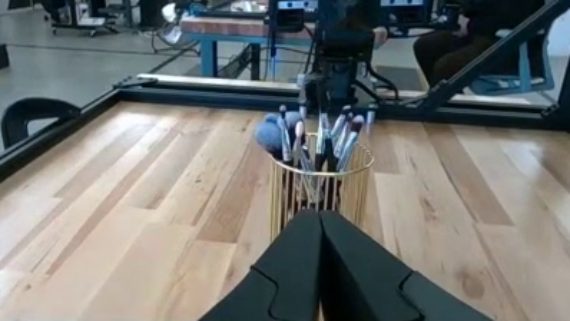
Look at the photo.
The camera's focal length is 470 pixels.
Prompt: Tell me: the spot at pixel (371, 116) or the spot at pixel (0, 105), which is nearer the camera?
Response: the spot at pixel (371, 116)

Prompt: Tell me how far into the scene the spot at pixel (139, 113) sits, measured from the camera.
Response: ~70.8 cm

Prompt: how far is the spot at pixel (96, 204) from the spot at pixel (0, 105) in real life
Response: ~331.4 cm

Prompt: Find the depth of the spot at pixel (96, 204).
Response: ~45.8 cm

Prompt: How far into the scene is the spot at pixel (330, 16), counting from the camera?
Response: ~53.6 cm

